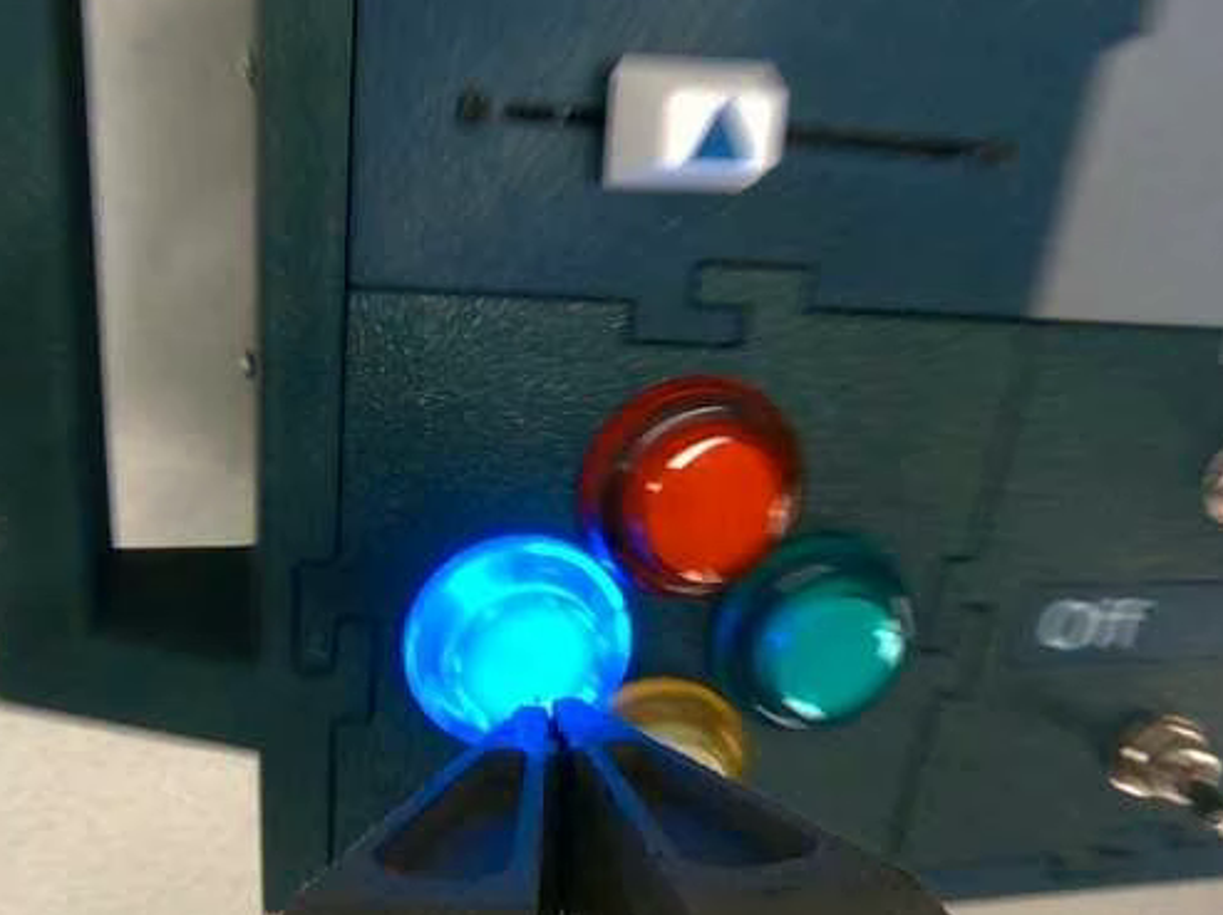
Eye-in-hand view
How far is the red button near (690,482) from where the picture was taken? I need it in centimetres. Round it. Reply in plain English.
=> Looking through the camera, the red button near (690,482) is about 14 cm away.
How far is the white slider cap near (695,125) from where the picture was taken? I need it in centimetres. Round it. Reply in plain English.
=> Looking through the camera, the white slider cap near (695,125) is about 12 cm away.
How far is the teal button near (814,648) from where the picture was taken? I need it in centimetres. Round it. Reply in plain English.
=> Looking through the camera, the teal button near (814,648) is about 16 cm away.
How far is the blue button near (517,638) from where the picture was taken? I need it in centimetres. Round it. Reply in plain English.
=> Looking through the camera, the blue button near (517,638) is about 15 cm away.
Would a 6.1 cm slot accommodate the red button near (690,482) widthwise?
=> yes
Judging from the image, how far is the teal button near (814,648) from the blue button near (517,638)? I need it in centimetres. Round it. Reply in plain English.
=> The real-world distance between the teal button near (814,648) and the blue button near (517,638) is approximately 5 cm.
